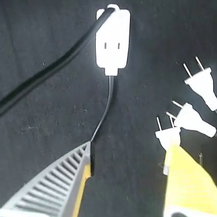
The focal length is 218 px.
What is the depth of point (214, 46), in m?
0.202
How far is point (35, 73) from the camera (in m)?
0.214
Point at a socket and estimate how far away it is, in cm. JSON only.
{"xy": [112, 41], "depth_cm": 18.8}
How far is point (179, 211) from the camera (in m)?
0.073
